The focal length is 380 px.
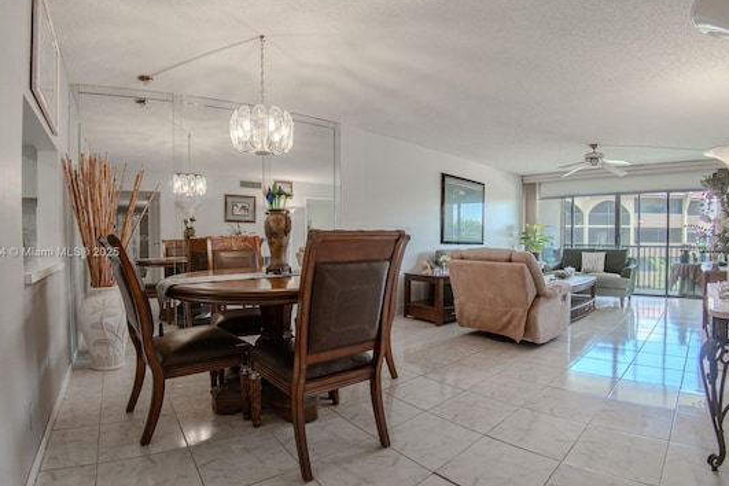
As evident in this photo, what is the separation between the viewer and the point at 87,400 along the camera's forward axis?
233 centimetres

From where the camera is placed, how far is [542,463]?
159 cm

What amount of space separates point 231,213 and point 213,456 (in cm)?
268

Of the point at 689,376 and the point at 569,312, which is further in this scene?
the point at 569,312

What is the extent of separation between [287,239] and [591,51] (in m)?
2.41

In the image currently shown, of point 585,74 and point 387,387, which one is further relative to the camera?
point 585,74

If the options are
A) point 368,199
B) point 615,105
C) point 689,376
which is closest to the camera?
point 689,376

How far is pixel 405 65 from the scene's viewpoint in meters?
2.87

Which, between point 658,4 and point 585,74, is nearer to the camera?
point 658,4

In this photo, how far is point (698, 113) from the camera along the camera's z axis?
371 cm

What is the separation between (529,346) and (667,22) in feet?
8.46

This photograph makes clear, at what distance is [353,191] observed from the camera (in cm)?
458

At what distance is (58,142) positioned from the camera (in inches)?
104

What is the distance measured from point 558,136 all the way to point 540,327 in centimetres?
268

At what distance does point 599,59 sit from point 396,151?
273 cm

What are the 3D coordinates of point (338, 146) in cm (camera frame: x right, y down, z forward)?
(-29, -111, 443)

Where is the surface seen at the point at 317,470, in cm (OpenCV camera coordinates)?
(-19, 95, 157)

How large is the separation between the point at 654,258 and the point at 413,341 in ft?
20.3

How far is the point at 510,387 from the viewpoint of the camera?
2449 millimetres

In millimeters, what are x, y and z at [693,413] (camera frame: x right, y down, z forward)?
(1846, 956, 2007)

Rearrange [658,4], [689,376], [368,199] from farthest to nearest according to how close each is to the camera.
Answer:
[368,199] → [689,376] → [658,4]

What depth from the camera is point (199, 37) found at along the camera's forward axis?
2536mm

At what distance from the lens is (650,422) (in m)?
1.93
